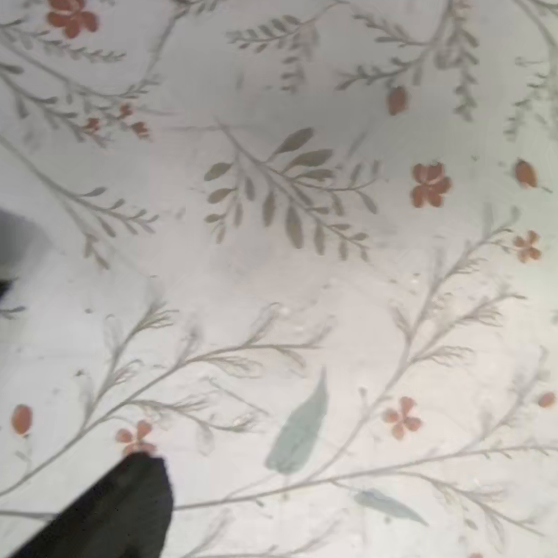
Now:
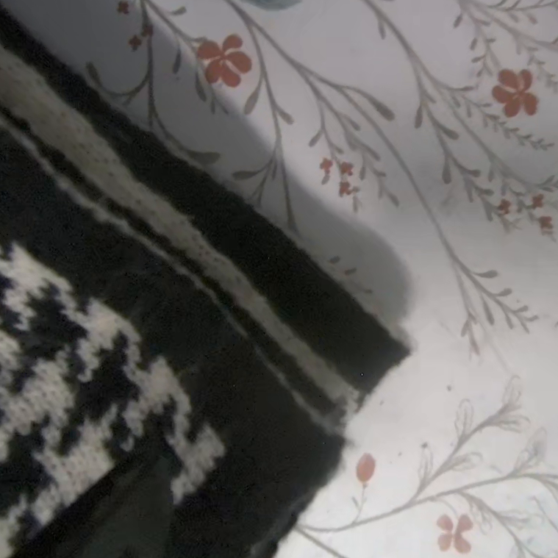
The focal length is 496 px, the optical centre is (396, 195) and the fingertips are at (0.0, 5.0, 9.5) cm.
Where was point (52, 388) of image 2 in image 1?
out of view
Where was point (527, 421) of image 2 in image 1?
[177, 313]
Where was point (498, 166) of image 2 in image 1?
[75, 88]
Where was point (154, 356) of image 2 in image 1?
out of view
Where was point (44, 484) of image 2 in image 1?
out of view
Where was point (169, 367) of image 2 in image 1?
out of view
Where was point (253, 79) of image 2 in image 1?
out of view
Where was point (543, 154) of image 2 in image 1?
[118, 65]
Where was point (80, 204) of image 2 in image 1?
out of view
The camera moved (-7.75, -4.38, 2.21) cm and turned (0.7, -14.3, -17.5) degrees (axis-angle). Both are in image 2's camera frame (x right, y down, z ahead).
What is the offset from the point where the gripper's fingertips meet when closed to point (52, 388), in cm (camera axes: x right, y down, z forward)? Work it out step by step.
In image 1: out of view, so can't triangulate
Depth ≈ 10.5 cm
Right of the camera ≈ -7.3 cm
Down from the camera ≈ 3.8 cm
Offset = (right, down, depth) − fingertips = (-7.3, 3.8, 10.5) − (0.0, 5.0, 9.5) = (-7.3, -1.2, 1.0) cm
Between the fingers? no
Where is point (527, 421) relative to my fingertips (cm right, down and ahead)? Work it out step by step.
In image 1: (177, 313)
Lens distortion: small
Without the rotation = (177, 313) rotated by (-0.7, 14.3, 17.5) degrees = (287, 262)
Parallax in x = 287 − 527 = -240 px
Pixels from centre = 287 − 396 = -109 px
Depth = (focal length × move right − pixels from centre × move ahead) ÷ parallax = (496 × (-7.75) − (-109) × 2.21) ÷ (-240) = (-3844 − (-240.89)) ÷ (-240) = -3603.11 ÷ (-240) = 15.0 cm
Right of the camera ≈ 4.0 cm
Down from the camera ≈ 6.4 cm
Offset = (right, down, depth) − fingertips = (4.0, 6.4, 15.0) − (0.0, 5.0, 9.5) = (4.0, 1.4, 5.5) cm
Between the fingers? no
